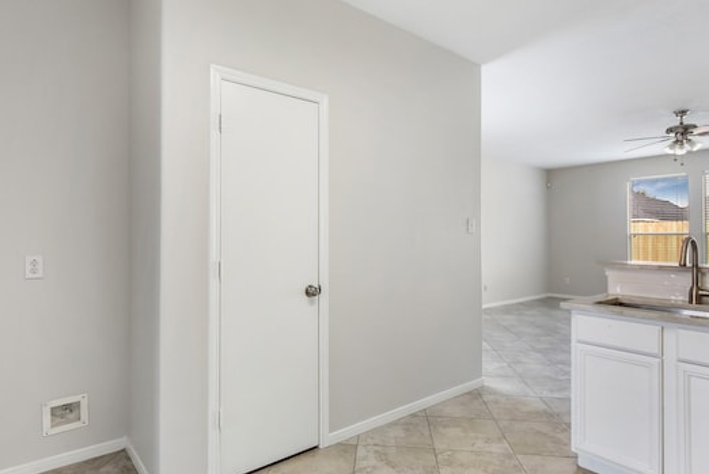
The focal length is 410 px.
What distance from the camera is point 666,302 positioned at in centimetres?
241

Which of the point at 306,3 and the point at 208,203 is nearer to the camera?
the point at 208,203

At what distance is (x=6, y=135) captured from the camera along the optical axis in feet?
6.64

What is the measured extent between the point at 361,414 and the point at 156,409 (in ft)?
4.29

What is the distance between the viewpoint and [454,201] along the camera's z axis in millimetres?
3349

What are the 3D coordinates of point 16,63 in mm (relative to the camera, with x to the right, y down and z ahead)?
(-1776, -915, 2042)

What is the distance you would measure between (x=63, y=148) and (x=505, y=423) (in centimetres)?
323

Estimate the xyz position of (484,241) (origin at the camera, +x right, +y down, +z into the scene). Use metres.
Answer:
(2.30, 0.06, 7.55)

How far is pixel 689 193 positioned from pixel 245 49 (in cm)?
824

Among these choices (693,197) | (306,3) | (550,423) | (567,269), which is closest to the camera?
(306,3)

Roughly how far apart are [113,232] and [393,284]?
179cm

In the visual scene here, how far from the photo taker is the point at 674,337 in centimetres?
202

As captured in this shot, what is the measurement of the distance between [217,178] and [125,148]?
81cm

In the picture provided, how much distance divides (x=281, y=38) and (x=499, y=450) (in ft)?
8.85

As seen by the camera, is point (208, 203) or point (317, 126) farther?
point (317, 126)

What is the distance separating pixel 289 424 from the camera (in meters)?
2.35

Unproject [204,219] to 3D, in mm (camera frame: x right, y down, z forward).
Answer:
(-736, -88, 1979)

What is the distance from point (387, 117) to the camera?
283 centimetres

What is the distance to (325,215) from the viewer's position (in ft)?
8.11

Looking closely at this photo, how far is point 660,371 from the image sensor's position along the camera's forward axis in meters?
2.06

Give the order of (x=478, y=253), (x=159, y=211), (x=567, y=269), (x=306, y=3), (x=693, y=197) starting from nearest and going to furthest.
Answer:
(x=159, y=211) < (x=306, y=3) < (x=478, y=253) < (x=693, y=197) < (x=567, y=269)

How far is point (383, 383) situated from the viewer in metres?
2.84

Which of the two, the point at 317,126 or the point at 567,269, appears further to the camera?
the point at 567,269
